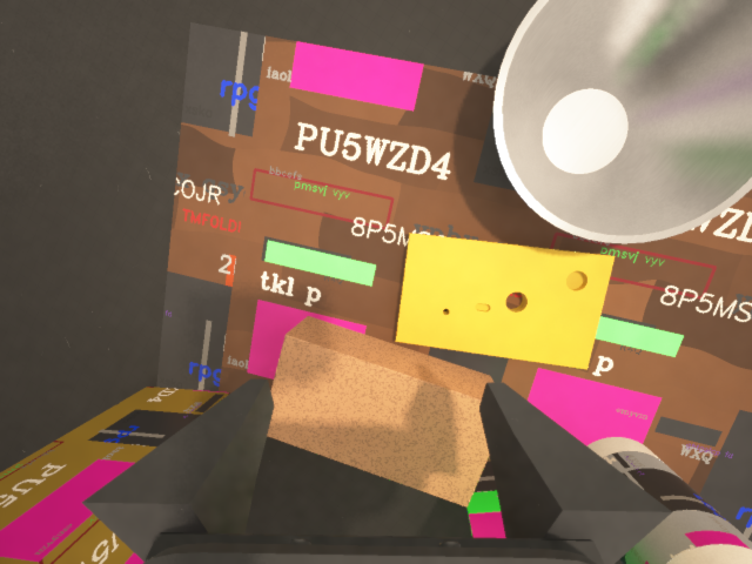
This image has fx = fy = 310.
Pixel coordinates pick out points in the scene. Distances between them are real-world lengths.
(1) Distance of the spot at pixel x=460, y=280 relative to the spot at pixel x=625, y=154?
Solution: 0.129 m
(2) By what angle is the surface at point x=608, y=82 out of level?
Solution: 51 degrees
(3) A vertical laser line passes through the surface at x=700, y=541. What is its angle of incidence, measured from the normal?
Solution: 90 degrees
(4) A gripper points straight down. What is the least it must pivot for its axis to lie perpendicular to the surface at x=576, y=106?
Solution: 0 degrees
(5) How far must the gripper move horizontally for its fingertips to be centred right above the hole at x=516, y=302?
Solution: 0.088 m
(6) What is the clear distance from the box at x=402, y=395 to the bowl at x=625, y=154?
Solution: 0.108 m
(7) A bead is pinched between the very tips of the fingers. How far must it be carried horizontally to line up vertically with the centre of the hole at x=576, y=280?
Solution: 0.128 m
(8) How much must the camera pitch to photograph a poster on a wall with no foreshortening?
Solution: 79 degrees
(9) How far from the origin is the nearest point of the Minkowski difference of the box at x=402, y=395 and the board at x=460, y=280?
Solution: 0.005 m
